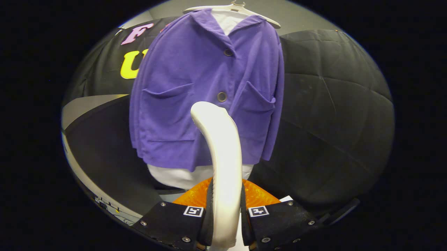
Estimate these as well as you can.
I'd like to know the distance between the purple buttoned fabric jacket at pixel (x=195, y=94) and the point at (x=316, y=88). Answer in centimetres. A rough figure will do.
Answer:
Approximately 61 centimetres.
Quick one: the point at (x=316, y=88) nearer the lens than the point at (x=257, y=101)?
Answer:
No.
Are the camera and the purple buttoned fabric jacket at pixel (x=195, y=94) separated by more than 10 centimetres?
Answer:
Yes.
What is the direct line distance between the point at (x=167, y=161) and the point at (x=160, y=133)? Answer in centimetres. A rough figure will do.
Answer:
Approximately 9 centimetres.
